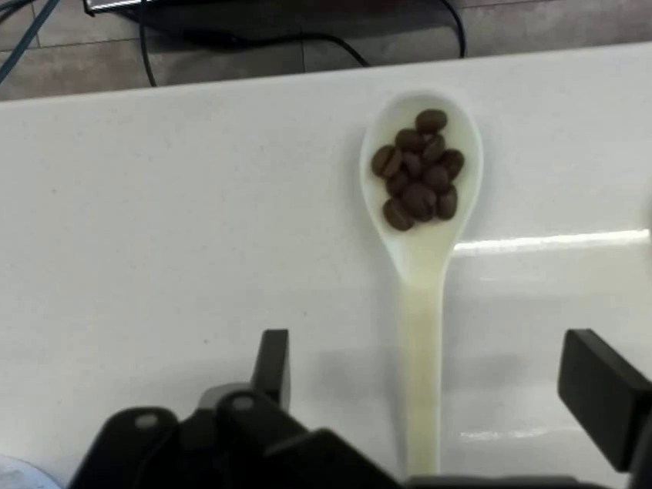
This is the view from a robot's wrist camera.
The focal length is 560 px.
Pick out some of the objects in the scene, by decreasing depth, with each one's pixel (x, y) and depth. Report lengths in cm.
- white spoon: [421, 255], 17.7 cm
- brown coffee bean: [394, 212], 17.1 cm
- brown coffee bean: [396, 185], 17.0 cm
- brown coffee bean: [447, 202], 16.9 cm
- brown coffee bean: [418, 200], 16.8 cm
- brown coffee bean: [411, 162], 16.7 cm
- brown coffee bean: [406, 139], 16.6 cm
- brown coffee bean: [452, 159], 16.6 cm
- brown coffee bean: [436, 177], 16.6 cm
- brown coffee bean: [435, 149], 16.6 cm
- brown coffee bean: [433, 121], 16.3 cm

